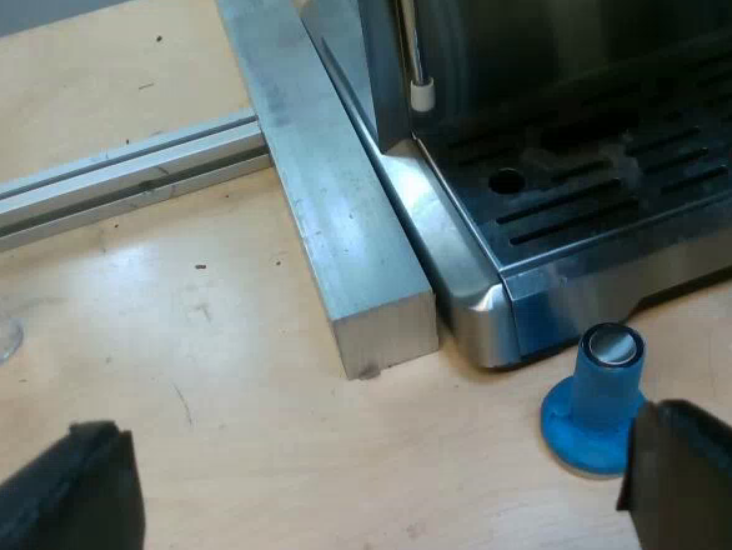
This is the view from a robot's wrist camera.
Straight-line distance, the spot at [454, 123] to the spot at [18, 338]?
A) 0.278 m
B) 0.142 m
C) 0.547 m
A) 0.278 m
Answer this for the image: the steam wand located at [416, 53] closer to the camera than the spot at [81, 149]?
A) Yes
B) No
A) Yes
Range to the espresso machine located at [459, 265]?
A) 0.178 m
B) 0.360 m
B) 0.360 m
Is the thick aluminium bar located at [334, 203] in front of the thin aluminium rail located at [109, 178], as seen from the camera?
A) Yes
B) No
A) Yes
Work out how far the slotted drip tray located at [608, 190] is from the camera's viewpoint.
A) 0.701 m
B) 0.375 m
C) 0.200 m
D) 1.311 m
B) 0.375 m
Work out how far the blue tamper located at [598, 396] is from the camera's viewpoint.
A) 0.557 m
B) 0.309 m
B) 0.309 m
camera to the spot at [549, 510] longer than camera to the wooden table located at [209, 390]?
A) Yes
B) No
B) No
